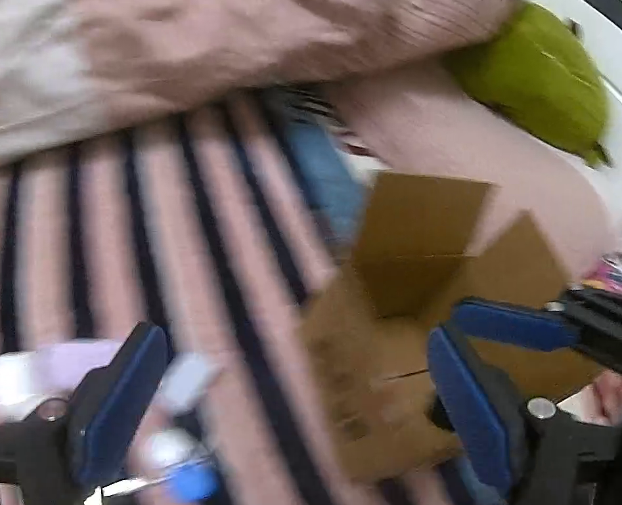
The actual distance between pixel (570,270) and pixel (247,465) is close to 448 millimetres.
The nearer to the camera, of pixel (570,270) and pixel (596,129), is pixel (570,270).
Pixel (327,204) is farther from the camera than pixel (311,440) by 176 millimetres.
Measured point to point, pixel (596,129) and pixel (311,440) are 656 millimetres apart.
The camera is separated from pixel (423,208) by 296 millimetres.
